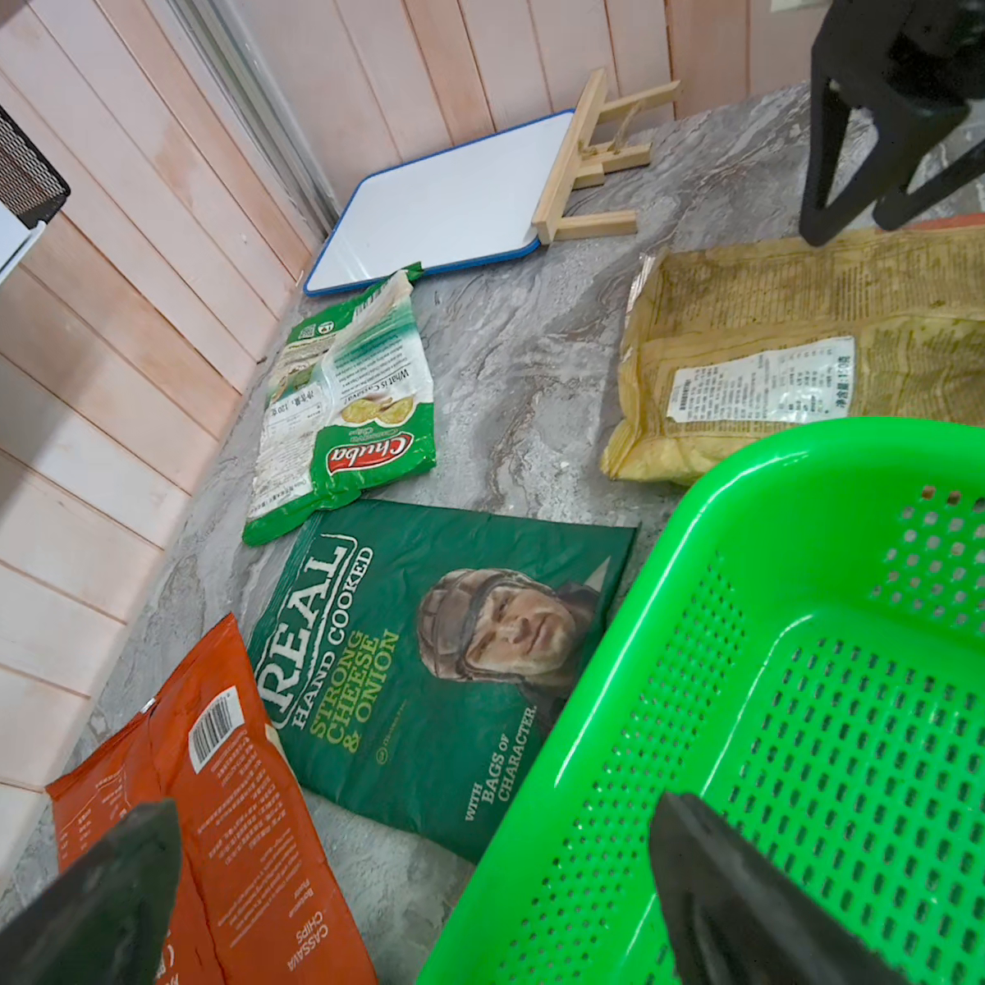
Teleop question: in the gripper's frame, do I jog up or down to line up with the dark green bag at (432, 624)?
Down.
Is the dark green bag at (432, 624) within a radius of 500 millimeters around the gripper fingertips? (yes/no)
Yes.
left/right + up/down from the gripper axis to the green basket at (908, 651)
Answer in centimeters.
Right 21.7 centimeters, down 7.6 centimeters.
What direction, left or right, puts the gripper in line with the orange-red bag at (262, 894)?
Left.
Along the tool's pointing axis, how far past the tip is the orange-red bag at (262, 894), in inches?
4.6 inches.
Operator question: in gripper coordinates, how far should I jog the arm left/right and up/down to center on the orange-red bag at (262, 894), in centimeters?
Left 8.4 centimeters, down 22.8 centimeters.
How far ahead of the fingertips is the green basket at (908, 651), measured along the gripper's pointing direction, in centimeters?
12.6 centimeters.
